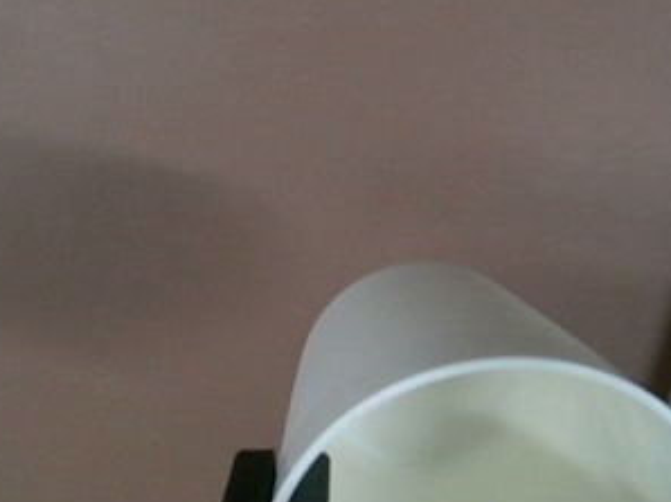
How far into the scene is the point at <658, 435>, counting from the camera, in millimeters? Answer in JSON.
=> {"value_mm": 167}
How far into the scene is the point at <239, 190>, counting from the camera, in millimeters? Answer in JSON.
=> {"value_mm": 342}
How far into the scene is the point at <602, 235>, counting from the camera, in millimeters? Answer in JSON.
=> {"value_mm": 348}
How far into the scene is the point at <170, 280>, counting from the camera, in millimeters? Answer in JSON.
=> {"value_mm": 348}
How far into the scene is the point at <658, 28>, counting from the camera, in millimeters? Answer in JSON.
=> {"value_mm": 334}
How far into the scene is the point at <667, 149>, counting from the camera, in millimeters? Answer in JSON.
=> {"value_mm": 343}
